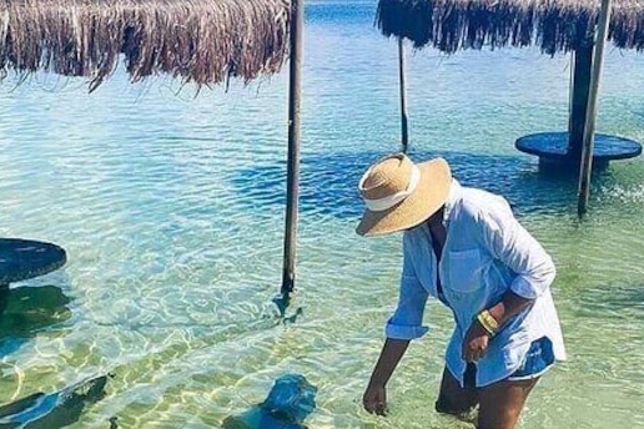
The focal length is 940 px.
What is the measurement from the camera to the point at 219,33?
616cm

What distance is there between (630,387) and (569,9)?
581 cm

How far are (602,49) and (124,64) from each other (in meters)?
4.88

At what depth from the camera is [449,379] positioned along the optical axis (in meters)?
4.60

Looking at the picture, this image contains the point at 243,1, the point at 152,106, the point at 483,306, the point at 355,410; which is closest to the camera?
the point at 483,306

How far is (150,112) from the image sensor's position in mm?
17061

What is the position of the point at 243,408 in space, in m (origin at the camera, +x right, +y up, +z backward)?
(-0.46, -1.13, -5.43)

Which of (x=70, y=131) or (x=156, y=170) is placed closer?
(x=156, y=170)

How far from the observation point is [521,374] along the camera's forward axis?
405 cm

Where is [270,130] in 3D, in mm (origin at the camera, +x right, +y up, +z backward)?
(-848, 1375, -15396)

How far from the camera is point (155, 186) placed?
11022 mm

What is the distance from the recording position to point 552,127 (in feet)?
53.6

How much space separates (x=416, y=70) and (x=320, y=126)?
413 inches

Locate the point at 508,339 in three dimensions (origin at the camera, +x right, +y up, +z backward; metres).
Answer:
(0.79, -0.53, -3.97)

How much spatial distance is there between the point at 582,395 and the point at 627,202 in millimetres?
5256

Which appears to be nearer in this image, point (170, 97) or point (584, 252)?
point (584, 252)

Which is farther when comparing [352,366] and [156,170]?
[156,170]

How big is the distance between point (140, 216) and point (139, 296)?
2.47 meters

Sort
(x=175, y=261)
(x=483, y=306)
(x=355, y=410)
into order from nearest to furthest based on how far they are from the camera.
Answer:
(x=483, y=306) < (x=355, y=410) < (x=175, y=261)

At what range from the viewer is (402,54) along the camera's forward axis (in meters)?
13.4

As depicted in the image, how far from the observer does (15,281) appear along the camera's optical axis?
6.16 m

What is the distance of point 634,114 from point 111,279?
1264 cm

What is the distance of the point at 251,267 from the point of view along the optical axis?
8.10 m
